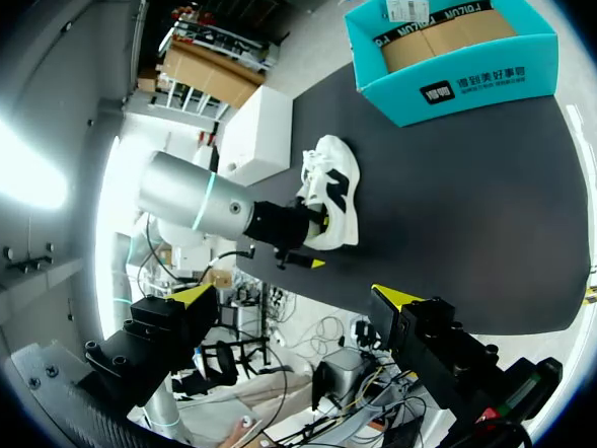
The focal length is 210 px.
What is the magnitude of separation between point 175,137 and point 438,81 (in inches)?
224.33

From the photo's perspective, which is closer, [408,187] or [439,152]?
[439,152]

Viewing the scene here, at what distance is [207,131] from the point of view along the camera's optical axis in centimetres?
483.3

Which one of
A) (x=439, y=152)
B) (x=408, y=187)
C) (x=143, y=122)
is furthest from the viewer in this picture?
(x=143, y=122)

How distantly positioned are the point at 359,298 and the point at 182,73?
4.005 m

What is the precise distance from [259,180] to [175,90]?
4.996 meters

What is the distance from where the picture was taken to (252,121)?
26.40 inches

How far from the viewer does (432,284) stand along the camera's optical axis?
0.327 m

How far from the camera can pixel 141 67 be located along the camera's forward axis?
2.865m

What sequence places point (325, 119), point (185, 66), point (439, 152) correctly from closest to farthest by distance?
point (439, 152) → point (325, 119) → point (185, 66)

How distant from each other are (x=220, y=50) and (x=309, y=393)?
4.262m

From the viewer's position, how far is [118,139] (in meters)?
3.355

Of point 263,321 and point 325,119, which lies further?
point 263,321

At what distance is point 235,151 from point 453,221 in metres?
0.754

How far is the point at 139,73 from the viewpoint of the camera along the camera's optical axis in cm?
285.5

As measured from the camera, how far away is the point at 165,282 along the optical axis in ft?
12.806

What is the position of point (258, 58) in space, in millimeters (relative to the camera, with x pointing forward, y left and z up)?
(2769, 656, 2767)

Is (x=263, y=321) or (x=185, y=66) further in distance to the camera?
(x=185, y=66)

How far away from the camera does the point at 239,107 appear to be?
355.3 cm

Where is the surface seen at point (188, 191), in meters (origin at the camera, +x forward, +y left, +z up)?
(0.271, 0.155, 0.045)

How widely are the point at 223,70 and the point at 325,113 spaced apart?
3.216m

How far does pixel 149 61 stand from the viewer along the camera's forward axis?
2.938m

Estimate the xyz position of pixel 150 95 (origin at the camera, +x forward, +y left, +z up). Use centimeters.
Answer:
(373.1, 374.8, 318.8)
